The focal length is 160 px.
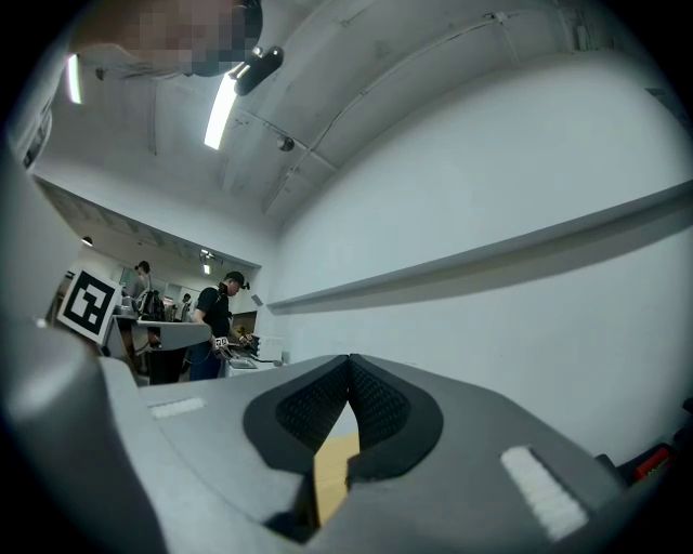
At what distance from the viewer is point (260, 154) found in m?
1.78

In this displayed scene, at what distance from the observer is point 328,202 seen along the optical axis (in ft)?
5.59

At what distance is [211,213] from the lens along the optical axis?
2072 millimetres

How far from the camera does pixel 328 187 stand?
6.087ft

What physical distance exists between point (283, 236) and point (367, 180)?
1867 mm

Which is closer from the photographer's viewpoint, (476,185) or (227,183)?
(476,185)

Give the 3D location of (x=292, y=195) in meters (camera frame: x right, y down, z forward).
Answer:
(-0.861, -1.190, 2.277)

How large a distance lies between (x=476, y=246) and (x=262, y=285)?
2680 millimetres

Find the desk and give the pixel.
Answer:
(330, 471)

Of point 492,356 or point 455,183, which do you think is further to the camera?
point 455,183

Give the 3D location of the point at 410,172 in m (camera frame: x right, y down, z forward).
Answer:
(0.411, -0.676, 0.957)

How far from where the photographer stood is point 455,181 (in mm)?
706

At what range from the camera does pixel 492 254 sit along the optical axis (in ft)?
1.98

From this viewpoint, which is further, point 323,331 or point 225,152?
point 225,152

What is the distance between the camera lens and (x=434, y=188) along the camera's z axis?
79.4cm

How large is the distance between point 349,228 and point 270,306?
1.83 metres

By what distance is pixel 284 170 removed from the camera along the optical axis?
80.60 inches

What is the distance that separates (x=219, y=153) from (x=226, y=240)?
4.437ft
